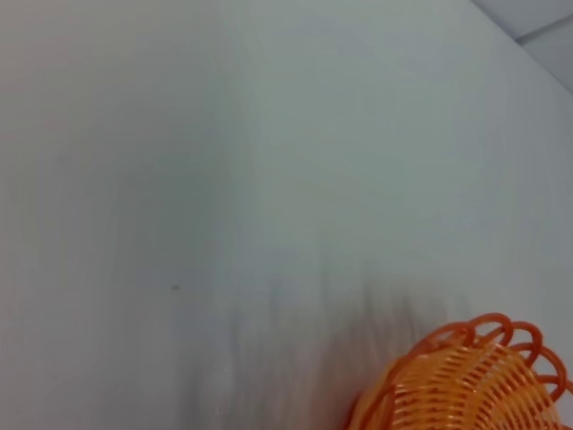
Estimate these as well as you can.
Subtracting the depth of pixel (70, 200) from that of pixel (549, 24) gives 32 cm.
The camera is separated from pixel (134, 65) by 20 cm.
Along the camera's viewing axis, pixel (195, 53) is 22 cm out.
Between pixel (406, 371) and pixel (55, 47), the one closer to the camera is pixel (55, 47).
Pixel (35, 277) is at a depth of 16 cm.
